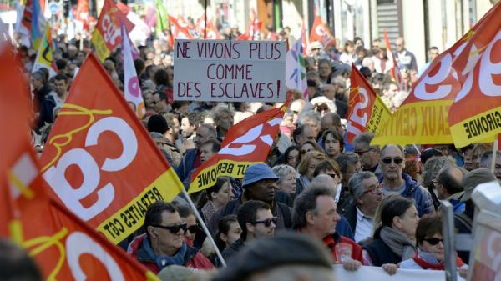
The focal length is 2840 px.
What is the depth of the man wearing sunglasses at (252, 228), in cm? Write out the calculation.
Opposite edges: (222, 253), (276, 222)
True span ≈ 33.2 cm
Span in pixels = √((276 - 222)² + (253 - 222)²) = 62 px
Distance = focal length × true span / span in pixels = 2840 × 33.2 / 62 = 1520.8 cm
